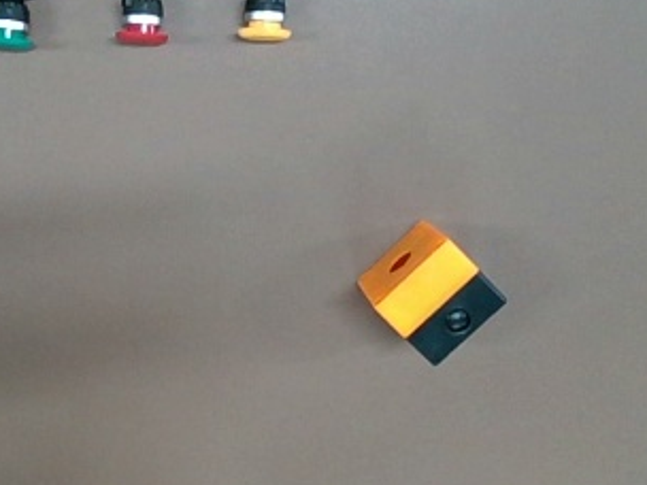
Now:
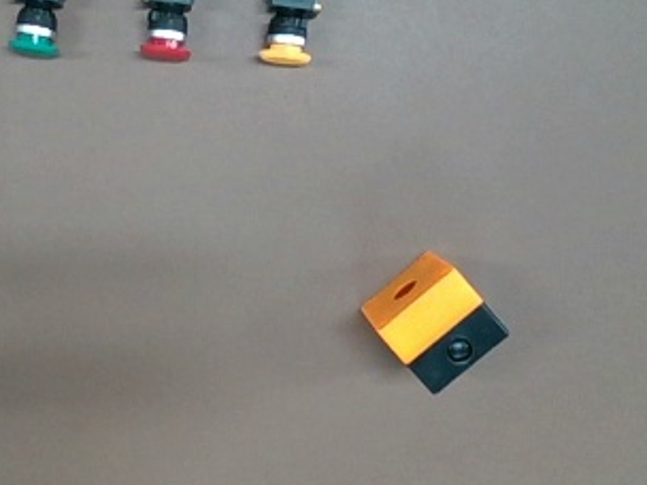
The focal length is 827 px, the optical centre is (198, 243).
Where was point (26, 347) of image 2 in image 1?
[25, 342]
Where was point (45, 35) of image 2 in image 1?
[18, 28]
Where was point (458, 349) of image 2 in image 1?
[456, 320]
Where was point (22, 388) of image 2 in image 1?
[24, 382]
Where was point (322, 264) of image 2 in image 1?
[316, 241]
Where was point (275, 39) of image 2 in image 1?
[253, 16]
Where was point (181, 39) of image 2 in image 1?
[157, 22]
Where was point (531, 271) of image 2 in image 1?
[526, 233]
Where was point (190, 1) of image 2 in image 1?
out of view
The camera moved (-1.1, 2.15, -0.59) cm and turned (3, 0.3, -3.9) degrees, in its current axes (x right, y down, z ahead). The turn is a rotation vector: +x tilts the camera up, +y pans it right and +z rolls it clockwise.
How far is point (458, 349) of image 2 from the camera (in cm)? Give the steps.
Match in image 1: (456, 320)
Lens distortion: small
Corrected for the turn = (456, 320) rotated by (-3, -0.3, 3.9) degrees = (446, 381)
Disparity in y = 381 − 349 = 32 px
Pixels from centre = 381 − 243 = 138 px
Depth = (focal length × move down − pixels from centre × move ahead) ÷ disparity = (827 × 2.15 − 138 × (-0.59)) ÷ 32 = (1778.05 − (-81.42)) ÷ 32 = 1859.47 ÷ 32 = 58.1 cm
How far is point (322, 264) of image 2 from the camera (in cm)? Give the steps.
Match in image 1: (316, 241)
Lens distortion: small
Corrected for the turn = (316, 241) rotated by (-3, -0.3, 3.9) degrees = (310, 292)
Disparity in y = 292 − 264 = 28 px
Pixels from centre = 292 − 243 = 49 px
Depth = (focal length × move down − pixels from centre × move ahead) ÷ disparity = (827 × 2.15 − 49 × (-0.59)) ÷ 28 = (1778.05 − (-28.91)) ÷ 28 = 1806.96 ÷ 28 = 64.5 cm
